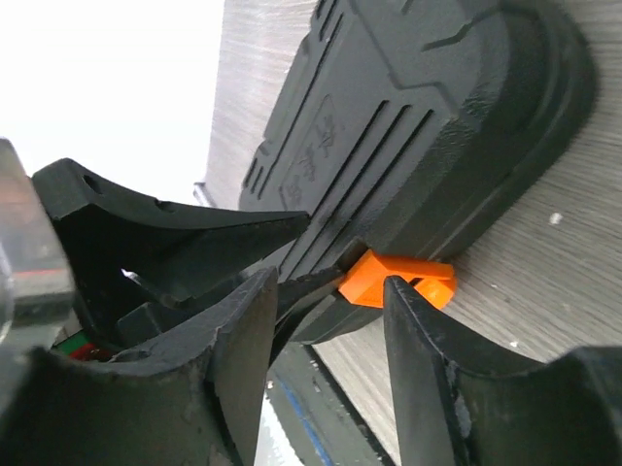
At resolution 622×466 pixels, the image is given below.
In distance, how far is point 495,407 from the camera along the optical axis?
4.8 cm

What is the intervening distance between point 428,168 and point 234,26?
50.6 centimetres

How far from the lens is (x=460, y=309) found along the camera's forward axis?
22.1 cm

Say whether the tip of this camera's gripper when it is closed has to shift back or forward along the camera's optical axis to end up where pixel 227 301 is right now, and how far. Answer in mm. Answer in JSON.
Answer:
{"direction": "back", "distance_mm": 35}

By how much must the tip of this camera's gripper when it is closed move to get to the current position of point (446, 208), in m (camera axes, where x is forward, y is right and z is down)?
(0.016, 0.048, -0.027)

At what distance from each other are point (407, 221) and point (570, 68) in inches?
3.09

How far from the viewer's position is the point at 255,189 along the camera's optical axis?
303mm

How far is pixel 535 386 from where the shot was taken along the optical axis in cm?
4.0

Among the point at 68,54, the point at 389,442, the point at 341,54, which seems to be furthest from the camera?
the point at 68,54

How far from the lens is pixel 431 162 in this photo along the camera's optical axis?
5.92 inches

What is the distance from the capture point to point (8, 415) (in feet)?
0.111

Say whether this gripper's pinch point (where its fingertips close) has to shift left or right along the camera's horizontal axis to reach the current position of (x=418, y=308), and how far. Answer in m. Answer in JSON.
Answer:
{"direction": "right", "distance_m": 0.021}

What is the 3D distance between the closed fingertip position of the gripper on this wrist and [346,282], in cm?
6.0

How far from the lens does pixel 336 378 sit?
1.112 ft

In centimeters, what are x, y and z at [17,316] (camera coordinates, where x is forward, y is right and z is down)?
(7.3, -4.9, 1.4)

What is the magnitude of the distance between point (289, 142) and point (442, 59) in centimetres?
12.5

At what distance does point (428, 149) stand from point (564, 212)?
71 mm

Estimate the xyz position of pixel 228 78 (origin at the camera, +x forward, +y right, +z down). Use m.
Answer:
(0.593, -0.113, -0.216)

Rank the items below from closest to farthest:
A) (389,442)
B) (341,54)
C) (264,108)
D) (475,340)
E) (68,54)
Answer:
1. (475,340)
2. (341,54)
3. (389,442)
4. (264,108)
5. (68,54)

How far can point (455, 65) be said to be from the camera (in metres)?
0.139

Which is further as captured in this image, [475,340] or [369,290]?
[369,290]

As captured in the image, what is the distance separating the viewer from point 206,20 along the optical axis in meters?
0.666

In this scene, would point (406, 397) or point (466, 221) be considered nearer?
point (406, 397)

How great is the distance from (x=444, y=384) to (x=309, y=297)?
13.0 centimetres

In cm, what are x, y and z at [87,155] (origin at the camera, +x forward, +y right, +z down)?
(66.9, -34.4, -11.9)

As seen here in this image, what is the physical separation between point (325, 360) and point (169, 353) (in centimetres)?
29.2

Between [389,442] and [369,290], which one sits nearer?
[369,290]
